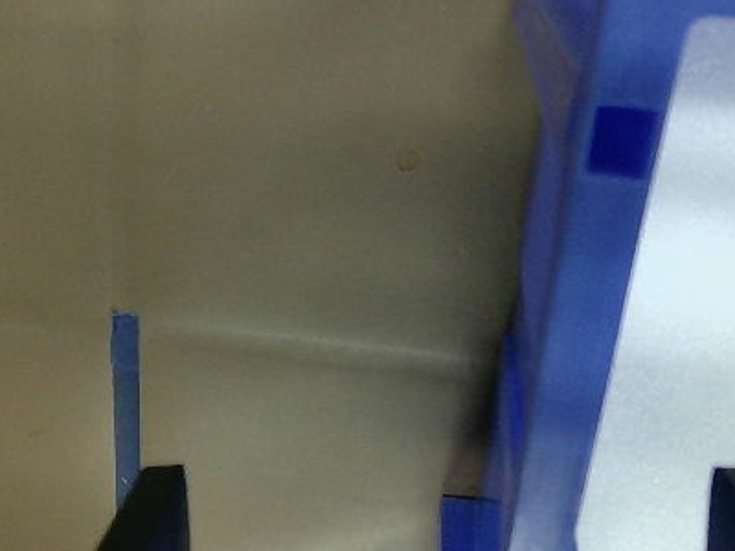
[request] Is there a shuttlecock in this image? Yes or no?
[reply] no
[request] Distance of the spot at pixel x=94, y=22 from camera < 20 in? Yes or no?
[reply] yes
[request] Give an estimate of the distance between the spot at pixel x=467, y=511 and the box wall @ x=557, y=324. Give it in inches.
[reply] 7.8 in
